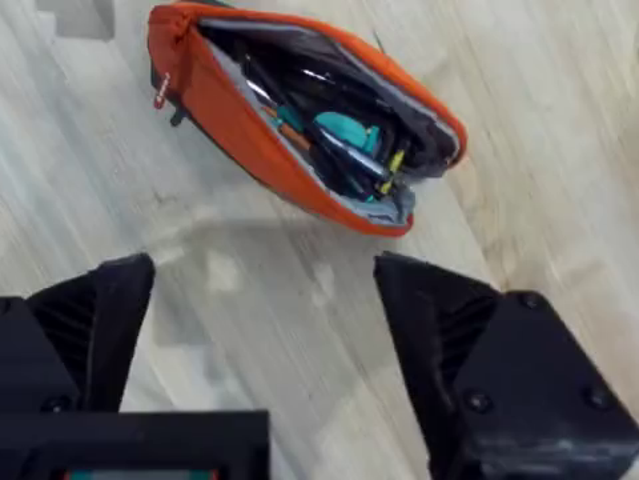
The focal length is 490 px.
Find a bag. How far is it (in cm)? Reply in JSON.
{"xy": [304, 102], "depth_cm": 35.6}
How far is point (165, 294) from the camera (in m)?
0.39
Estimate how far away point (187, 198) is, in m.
0.38
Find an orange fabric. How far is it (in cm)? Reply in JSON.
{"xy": [218, 107], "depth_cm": 31.4}
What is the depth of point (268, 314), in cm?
39.6
